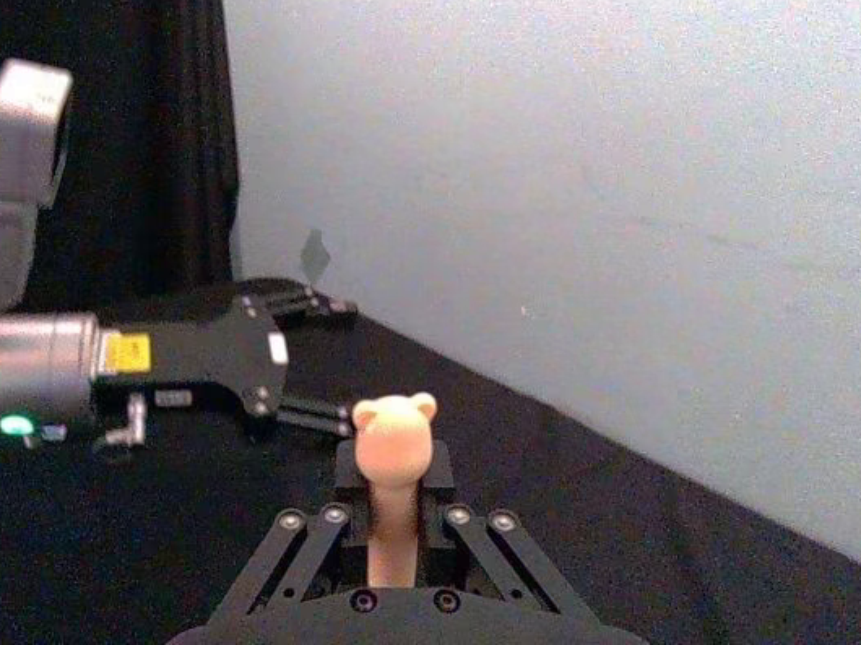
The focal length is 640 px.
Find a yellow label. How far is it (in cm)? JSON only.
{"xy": [129, 351], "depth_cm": 32.8}
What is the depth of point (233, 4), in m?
0.892
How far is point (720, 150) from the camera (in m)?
0.416
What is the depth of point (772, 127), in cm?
39.0
